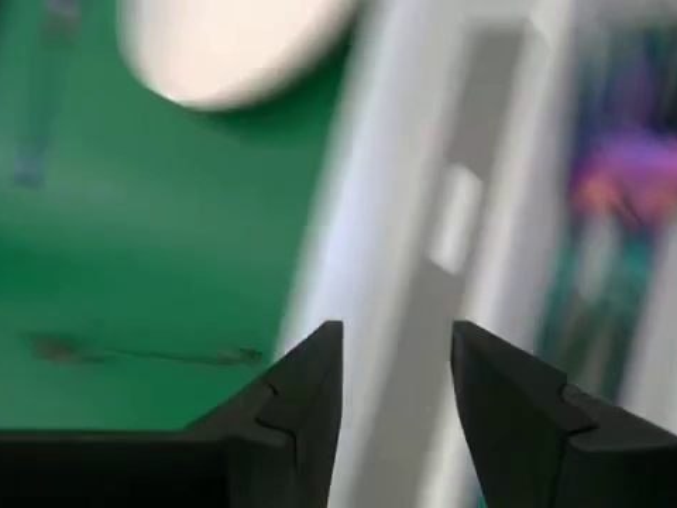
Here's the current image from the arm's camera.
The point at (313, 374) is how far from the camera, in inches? About 2.9 inches.
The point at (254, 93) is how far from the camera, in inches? About 9.7 inches.
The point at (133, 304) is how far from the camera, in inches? About 11.8 inches.
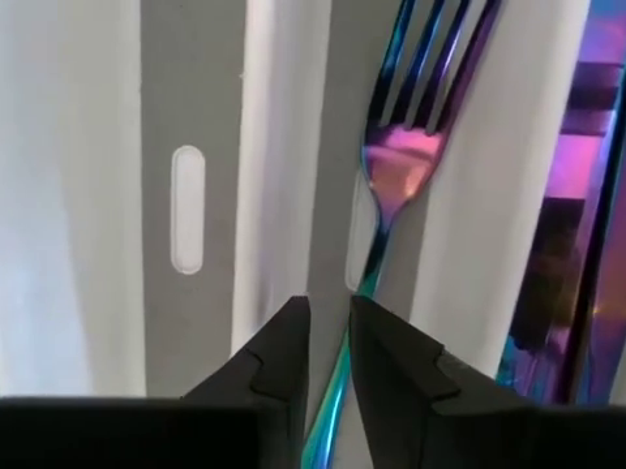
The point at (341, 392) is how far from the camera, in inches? About 5.8 inches.
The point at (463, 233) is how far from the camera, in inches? About 5.1 inches.
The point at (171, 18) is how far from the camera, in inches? About 4.9 inches.
